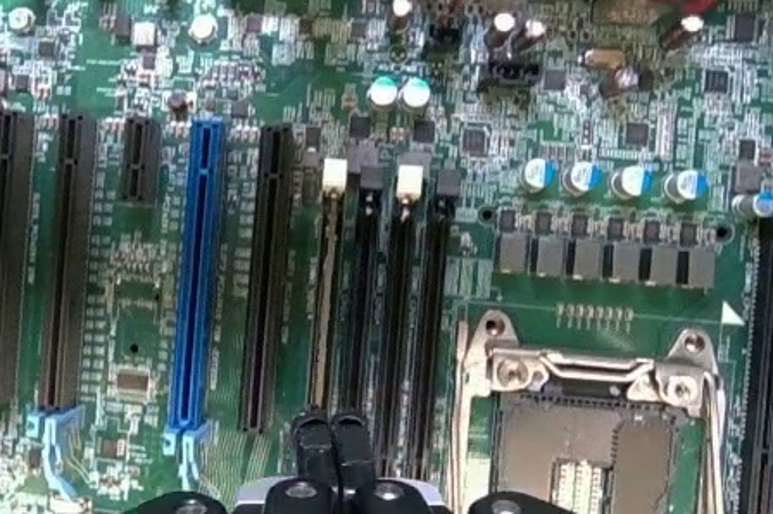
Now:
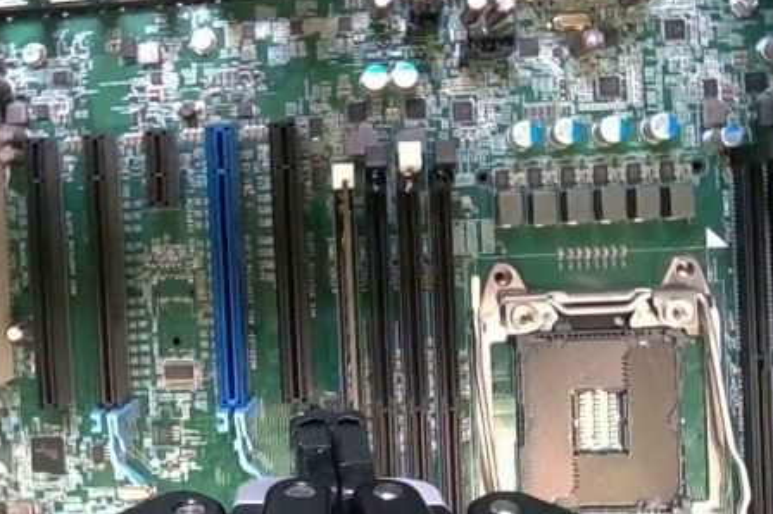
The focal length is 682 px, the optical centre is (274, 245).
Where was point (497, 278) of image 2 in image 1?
[488, 326]
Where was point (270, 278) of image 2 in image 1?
[242, 294]
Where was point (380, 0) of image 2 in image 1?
[399, 9]
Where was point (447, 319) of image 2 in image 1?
[428, 364]
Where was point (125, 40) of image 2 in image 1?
[120, 17]
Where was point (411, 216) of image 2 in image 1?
[404, 247]
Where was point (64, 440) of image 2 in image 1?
[0, 439]
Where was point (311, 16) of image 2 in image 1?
[323, 16]
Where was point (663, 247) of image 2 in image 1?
[673, 316]
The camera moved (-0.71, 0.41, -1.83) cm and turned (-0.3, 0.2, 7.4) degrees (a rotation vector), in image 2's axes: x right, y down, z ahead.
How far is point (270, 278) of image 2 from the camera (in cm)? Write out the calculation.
Same point in image 1: (242, 294)
Lens distortion: small
Without the rotation = (242, 294) rotated by (0.3, -0.2, -7.4) degrees = (246, 294)
Parallax in x = 246 - 270 = -24 px
Pixels from centre = 246 - 274 = -28 px
Depth = (focal length * move right - pixels from centre * move ahead) / parallax = (682 * (-0.71) - (-28) * (-1.83)) / (-24) = (-484.22 - 51.24) / (-24) = -535.46 / (-24) = 22.3 cm
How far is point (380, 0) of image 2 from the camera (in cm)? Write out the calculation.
Same point in image 1: (399, 9)
Lens distortion: small
Without the rotation = (399, 9) rotated by (0.3, -0.2, -7.4) degrees = (365, -9)
Parallax in x = 365 - 380 = -15 px
Pixels from centre = 365 - 274 = 91 px
Depth = (focal length * move right - pixels from centre * move ahead) / parallax = (682 * (-0.71) - 91 * (-1.83)) / (-15) = (-484.22 - (-166.53)) / (-15) = -317.69 / (-15) = 21.2 cm
